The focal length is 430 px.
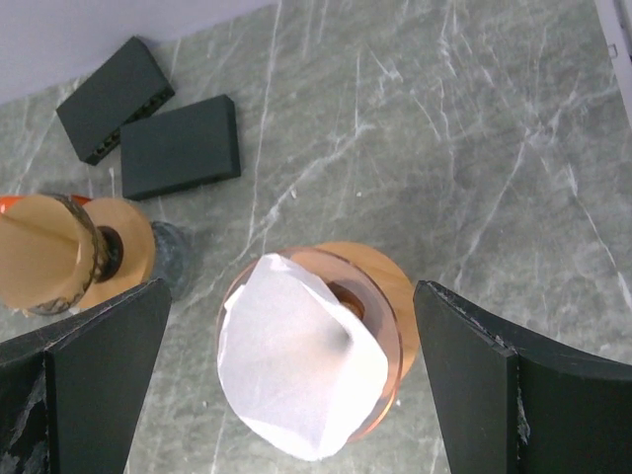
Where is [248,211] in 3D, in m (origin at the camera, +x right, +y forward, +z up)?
(-0.082, 0.515, 0.030)

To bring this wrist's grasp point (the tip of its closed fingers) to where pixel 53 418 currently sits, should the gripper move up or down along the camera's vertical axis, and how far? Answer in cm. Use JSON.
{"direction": "down", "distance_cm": 1.7}

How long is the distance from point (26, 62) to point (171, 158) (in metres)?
0.289

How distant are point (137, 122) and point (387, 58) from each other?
12.77 inches

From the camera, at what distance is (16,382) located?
7.2 centimetres

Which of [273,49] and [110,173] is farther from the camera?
[110,173]

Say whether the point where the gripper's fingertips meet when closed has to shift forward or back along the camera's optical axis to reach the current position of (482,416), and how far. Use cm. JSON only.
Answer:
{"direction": "back", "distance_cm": 5.6}

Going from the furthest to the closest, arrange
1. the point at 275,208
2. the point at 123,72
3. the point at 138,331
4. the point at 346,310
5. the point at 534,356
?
the point at 123,72 → the point at 275,208 → the point at 346,310 → the point at 138,331 → the point at 534,356

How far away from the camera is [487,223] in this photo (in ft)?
1.418

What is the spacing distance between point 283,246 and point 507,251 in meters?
0.236

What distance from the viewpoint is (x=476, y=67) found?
455 millimetres

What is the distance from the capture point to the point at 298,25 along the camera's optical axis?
52.7cm

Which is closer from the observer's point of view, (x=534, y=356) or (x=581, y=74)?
(x=534, y=356)

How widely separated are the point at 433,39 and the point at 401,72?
0.049 metres

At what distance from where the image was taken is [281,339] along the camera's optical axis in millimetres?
240

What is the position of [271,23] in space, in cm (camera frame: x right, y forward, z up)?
(-5.7, 54.0, 27.2)

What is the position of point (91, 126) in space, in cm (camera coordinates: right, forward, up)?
(-30.7, 57.6, 15.0)

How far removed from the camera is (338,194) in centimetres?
48.4

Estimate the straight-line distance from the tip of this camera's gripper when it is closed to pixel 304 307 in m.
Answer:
0.089

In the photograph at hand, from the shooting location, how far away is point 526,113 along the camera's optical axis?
1.426 feet

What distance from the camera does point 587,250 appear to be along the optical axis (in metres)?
0.403

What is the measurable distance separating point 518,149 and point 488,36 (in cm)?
13.0

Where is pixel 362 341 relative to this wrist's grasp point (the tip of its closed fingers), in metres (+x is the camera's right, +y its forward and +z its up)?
(0.033, 0.075, -0.036)

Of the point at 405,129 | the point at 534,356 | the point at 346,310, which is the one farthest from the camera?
the point at 405,129

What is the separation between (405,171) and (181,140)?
275mm

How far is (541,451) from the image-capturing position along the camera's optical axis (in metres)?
0.070

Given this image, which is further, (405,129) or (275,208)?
(275,208)
